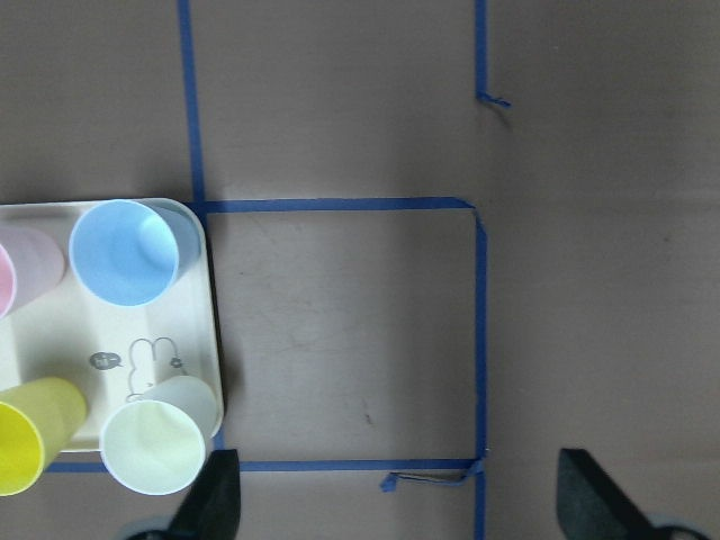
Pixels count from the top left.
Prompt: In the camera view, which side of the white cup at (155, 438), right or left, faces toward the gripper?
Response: right

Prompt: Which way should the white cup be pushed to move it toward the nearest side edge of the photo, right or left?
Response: left

